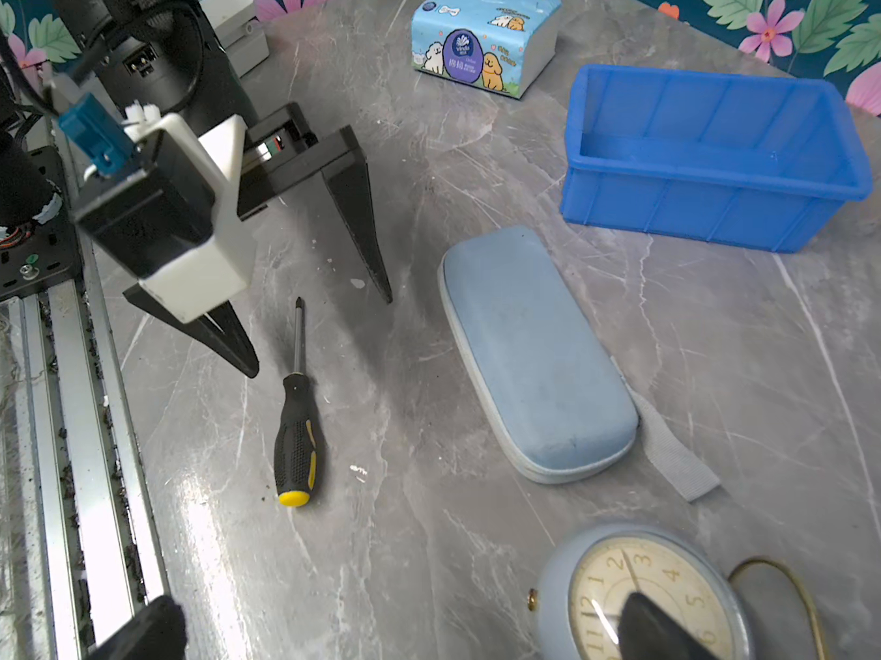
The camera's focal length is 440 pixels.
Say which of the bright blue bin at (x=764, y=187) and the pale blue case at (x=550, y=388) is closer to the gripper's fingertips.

pale blue case

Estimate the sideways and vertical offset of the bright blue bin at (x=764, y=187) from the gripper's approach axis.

26.3 cm right and 5.3 cm up

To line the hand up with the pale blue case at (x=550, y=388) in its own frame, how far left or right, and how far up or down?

9.7 cm right and 4.0 cm down

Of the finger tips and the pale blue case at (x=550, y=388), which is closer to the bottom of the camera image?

the finger tips

